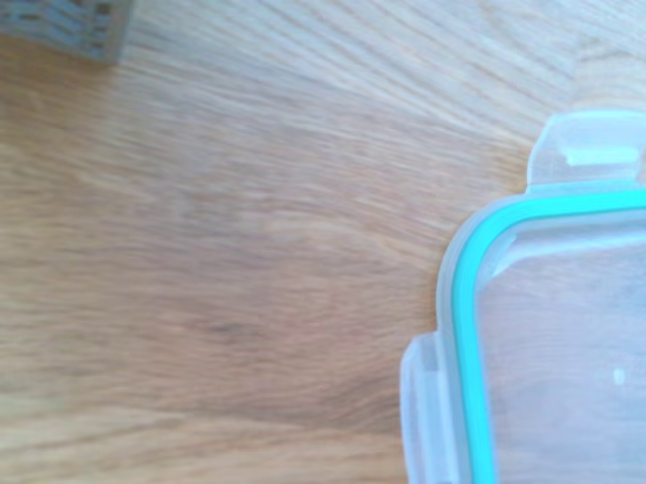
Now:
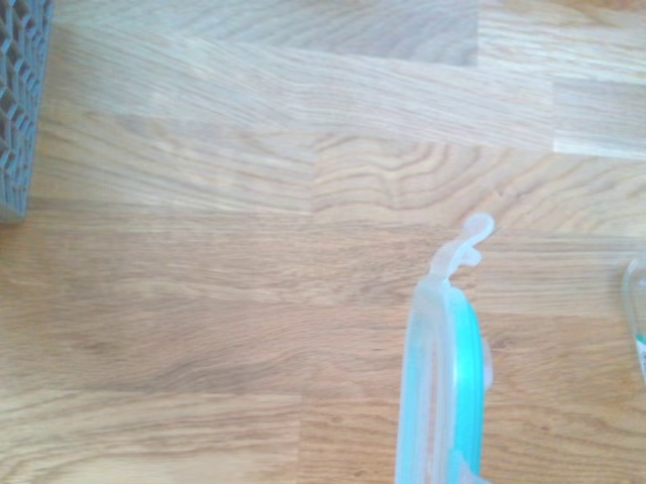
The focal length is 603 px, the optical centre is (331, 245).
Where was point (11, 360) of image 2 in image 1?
[59, 339]
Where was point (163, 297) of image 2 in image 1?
[345, 256]
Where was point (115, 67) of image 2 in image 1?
out of view
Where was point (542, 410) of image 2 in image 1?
out of view
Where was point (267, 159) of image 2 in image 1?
[515, 56]
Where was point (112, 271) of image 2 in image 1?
[267, 194]
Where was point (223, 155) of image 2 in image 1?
[455, 32]
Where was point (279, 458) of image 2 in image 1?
out of view
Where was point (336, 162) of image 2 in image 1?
[602, 85]
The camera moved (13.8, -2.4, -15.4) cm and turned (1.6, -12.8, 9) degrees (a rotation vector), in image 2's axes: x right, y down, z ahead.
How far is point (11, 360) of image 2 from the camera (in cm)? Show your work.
In image 1: (59, 339)
Lens distortion: small
Without the rotation = (59, 339) rotated by (-1.6, 12.8, -9) degrees = (225, 378)
Shift in x = 225 − 11 = 214 px
Pixels from centre = 225 − 331 = -106 px
Depth = (focal length × move right − pixels from centre × move ahead) / shift = (603 × 13.8 − (-106) × (-15.4)) / 214 = (8321.4 − 1632.4) / 214 = 6689 / 214 = 31.3 cm
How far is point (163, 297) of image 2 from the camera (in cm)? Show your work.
In image 1: (345, 256)
Lens distortion: small
Without the rotation = (345, 256) rotated by (-1.6, 12.8, -9) degrees = (485, 260)
Shift in x = 485 − 163 = 322 px
Pixels from centre = 485 − 331 = 154 px
Depth = (focal length × move right − pixels from centre × move ahead) / shift = (603 × 13.8 − 154 × (-15.4)) / 322 = (8321.4 − (-2371.6)) / 322 = 10693 / 322 = 33.2 cm
